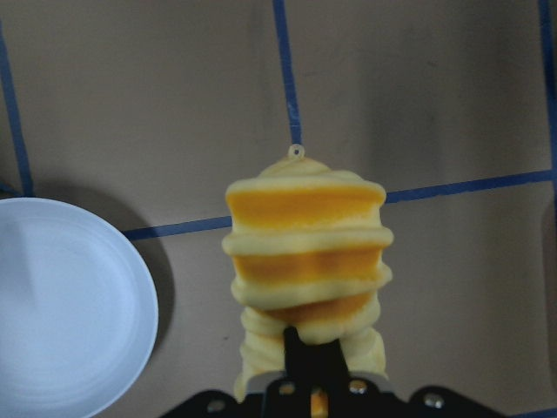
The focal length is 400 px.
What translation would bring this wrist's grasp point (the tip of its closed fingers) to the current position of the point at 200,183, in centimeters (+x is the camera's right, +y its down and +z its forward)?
(-8.4, -8.1, 20.7)

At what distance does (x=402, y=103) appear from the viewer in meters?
0.367

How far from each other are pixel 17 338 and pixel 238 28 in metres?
0.346

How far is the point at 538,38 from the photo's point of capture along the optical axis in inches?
14.39

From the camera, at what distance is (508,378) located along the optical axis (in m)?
0.401

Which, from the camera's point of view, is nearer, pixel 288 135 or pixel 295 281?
pixel 295 281

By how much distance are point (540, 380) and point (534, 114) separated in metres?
0.263

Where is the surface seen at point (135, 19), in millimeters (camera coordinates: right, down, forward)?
(-125, -164, 349)

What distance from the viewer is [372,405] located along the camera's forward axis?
0.347ft

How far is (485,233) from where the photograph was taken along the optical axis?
384mm

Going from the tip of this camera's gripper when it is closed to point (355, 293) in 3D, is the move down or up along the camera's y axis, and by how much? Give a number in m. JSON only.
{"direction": "up", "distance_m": 0.029}

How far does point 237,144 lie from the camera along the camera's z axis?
1.195 feet

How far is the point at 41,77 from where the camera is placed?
35.1 centimetres

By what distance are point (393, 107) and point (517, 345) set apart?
0.263m

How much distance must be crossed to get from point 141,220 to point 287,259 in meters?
0.268

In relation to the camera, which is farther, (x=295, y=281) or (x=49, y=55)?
(x=49, y=55)

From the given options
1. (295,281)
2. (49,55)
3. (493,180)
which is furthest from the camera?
(493,180)

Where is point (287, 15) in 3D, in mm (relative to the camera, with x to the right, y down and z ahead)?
(6, -169, 354)

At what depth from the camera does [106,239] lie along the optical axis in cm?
36.3

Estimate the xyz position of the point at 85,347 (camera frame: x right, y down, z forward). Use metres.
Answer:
(-0.181, 0.129, 0.377)

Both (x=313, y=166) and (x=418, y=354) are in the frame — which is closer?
(x=313, y=166)

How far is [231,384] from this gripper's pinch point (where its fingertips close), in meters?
0.262

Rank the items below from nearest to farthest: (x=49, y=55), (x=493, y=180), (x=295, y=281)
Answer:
(x=295, y=281) < (x=49, y=55) < (x=493, y=180)

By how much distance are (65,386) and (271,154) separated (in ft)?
0.941

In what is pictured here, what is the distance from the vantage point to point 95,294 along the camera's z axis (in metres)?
0.371

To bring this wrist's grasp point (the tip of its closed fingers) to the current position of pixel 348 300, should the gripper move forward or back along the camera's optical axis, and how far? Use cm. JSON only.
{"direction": "back", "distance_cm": 2.1}

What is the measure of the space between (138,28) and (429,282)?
0.351 m
